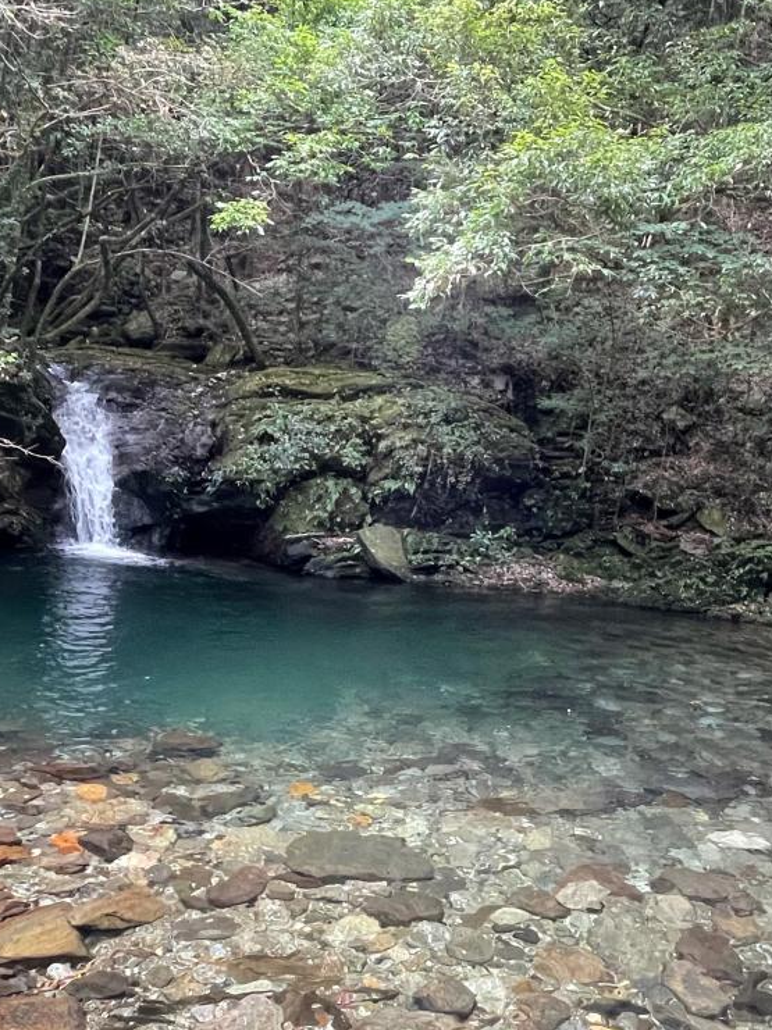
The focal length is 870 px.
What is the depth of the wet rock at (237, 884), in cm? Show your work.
Edges: (208, 906), (266, 872)
Actual size ≈ 32.5 cm
Size in pixels = √((266 - 208)² + (906 - 872)²) = 67 px
Depth = focal length · actual size / size in pixels = 870 · 32.5 / 67 = 422.0 cm
